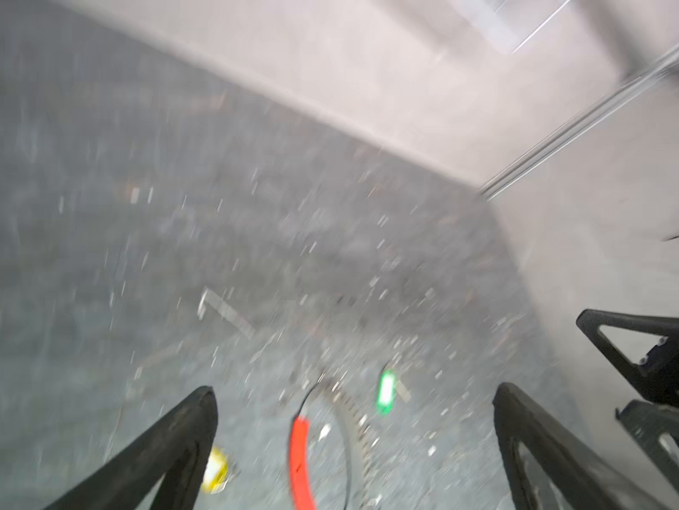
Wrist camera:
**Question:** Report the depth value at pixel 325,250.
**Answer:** 43.6 centimetres from the camera.

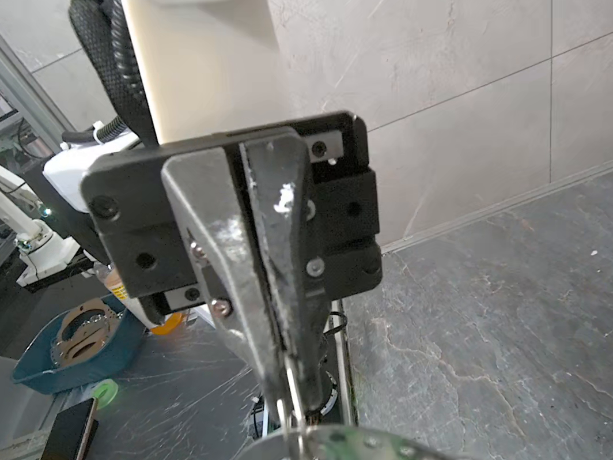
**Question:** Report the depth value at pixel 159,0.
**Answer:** 11.2 centimetres from the camera.

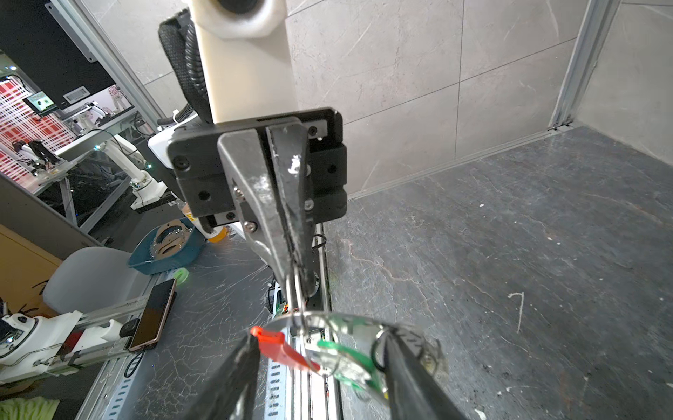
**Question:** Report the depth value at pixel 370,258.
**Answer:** 53.9 centimetres from the camera.

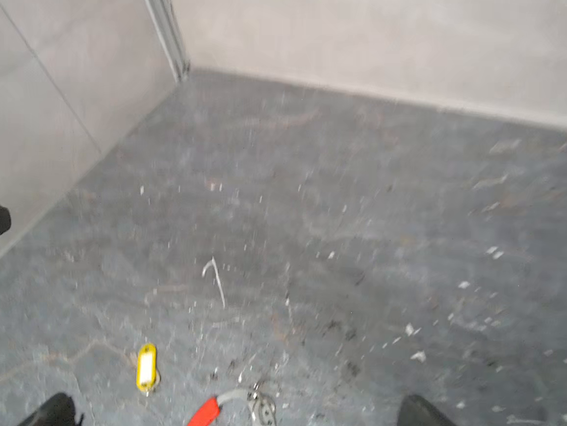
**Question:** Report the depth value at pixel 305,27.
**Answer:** 59.1 centimetres from the camera.

